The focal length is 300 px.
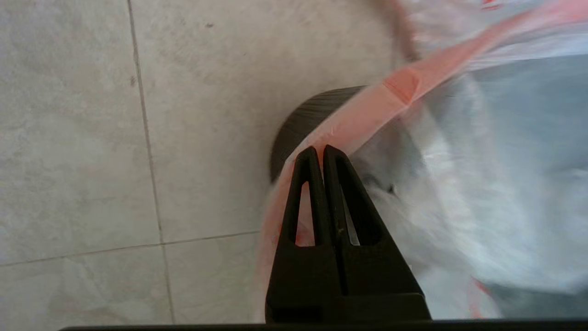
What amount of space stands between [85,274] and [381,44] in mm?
465

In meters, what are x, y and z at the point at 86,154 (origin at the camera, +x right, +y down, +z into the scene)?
(-0.227, -0.017, 0.325)

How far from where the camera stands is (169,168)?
1.162ft

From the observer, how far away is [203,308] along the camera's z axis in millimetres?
414

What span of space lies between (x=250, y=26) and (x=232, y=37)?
24 mm

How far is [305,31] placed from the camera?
1.161 feet

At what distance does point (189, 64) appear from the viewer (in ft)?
1.084

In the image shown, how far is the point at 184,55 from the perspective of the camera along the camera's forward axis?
32.7cm

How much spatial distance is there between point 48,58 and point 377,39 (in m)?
0.364

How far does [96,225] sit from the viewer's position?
1.137ft

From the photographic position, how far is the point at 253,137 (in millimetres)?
372

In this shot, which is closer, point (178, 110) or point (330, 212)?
point (330, 212)

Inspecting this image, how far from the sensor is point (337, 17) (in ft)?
1.180

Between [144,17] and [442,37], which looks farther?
[442,37]

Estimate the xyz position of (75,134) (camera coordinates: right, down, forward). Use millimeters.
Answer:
(-233, -38, 316)

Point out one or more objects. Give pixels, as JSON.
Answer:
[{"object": "small round dark bin", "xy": [298, 123]}]

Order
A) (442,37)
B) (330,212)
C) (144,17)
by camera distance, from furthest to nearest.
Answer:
(442,37) → (144,17) → (330,212)

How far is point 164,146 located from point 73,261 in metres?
0.174
